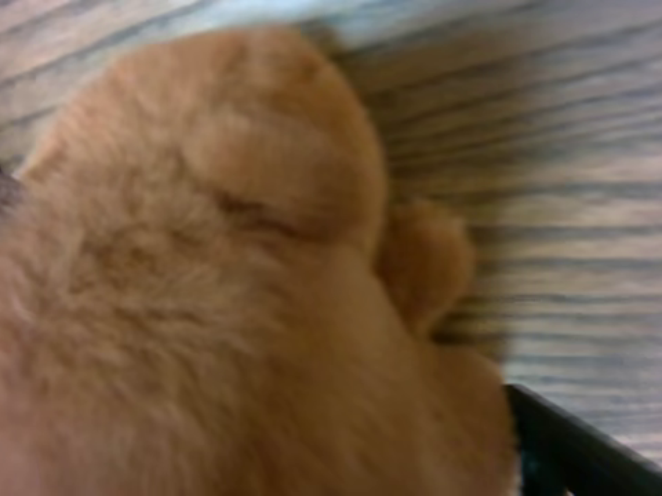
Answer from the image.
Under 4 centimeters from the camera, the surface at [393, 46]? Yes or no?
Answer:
no
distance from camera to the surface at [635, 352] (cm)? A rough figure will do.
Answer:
12 centimeters
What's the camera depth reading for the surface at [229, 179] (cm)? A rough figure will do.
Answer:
8 centimeters
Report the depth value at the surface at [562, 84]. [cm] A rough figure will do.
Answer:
9 centimeters
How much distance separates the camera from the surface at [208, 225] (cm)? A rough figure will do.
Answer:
7 centimeters
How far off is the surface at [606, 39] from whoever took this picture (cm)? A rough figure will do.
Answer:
9 centimeters
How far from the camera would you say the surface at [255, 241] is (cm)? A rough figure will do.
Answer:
7 centimeters
